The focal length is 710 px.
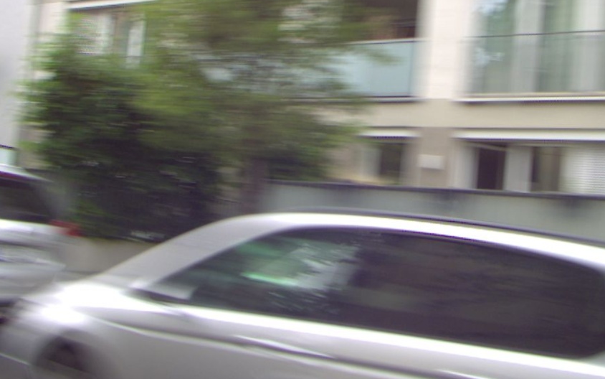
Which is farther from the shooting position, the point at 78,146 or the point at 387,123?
the point at 387,123

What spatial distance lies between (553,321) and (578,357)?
0.56 feet

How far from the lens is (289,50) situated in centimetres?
845

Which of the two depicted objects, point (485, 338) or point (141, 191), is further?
point (141, 191)

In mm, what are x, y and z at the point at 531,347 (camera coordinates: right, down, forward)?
(987, 653, 2978)

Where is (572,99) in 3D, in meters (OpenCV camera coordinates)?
(4.19, -1.34, 10.89)

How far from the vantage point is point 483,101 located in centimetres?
1164

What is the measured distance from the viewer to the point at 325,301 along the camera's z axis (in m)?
3.42

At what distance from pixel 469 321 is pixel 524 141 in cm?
892

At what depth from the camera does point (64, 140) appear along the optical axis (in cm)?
1022

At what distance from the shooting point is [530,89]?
11588 millimetres

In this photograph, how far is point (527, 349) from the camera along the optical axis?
2.97 m

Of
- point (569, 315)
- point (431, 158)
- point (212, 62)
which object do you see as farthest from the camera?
point (431, 158)

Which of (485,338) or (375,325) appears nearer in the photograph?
(485,338)

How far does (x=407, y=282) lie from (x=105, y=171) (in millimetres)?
8206

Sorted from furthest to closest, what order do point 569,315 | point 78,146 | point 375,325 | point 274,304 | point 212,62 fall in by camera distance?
1. point 78,146
2. point 212,62
3. point 274,304
4. point 375,325
5. point 569,315

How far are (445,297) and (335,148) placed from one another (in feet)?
29.1

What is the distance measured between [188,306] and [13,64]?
24.7 m

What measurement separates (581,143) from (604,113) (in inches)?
22.2

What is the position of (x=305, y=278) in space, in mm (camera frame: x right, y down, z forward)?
(21, 628, 5143)

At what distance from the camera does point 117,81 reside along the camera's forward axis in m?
11.2

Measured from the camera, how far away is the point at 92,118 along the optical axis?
34.8 ft

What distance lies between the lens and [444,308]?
3190mm
